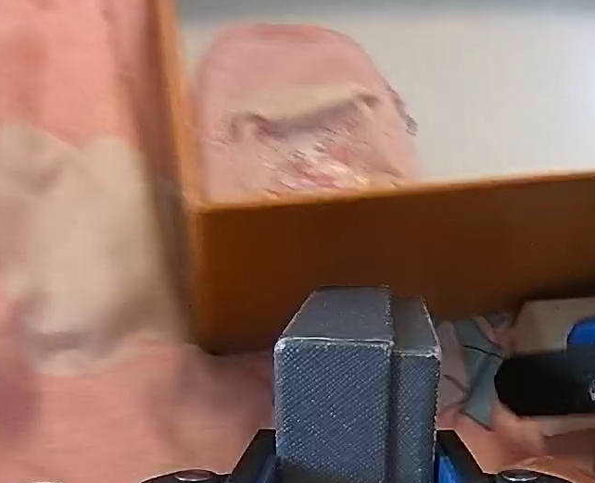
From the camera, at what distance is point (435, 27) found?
37.5 cm

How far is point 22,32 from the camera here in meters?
0.273

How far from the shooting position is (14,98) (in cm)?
25.2

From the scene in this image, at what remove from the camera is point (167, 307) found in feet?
0.826

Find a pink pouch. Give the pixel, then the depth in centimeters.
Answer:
[305,118], 25.8 centimeters

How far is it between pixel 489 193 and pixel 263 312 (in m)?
0.089

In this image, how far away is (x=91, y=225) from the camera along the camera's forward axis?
24.8 cm

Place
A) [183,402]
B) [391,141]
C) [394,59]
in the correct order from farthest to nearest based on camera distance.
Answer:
1. [394,59]
2. [391,141]
3. [183,402]

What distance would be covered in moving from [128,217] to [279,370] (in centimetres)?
14.8

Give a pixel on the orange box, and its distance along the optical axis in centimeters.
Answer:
(453,256), 23.2 centimeters

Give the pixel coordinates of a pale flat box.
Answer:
[574,316]

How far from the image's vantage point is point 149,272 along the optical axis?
25.2cm

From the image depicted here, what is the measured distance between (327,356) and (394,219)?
3.27 inches

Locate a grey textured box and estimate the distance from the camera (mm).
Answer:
[350,479], 126 mm

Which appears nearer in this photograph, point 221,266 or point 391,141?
point 221,266

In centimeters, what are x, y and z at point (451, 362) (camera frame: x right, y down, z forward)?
(6.4, 5.0, 27.9)

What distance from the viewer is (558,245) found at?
24.1cm

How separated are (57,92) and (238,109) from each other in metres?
0.084

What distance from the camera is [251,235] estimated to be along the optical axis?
0.633ft

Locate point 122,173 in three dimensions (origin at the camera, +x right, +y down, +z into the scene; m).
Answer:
(-0.069, -0.027, 0.266)

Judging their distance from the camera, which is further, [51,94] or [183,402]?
[51,94]
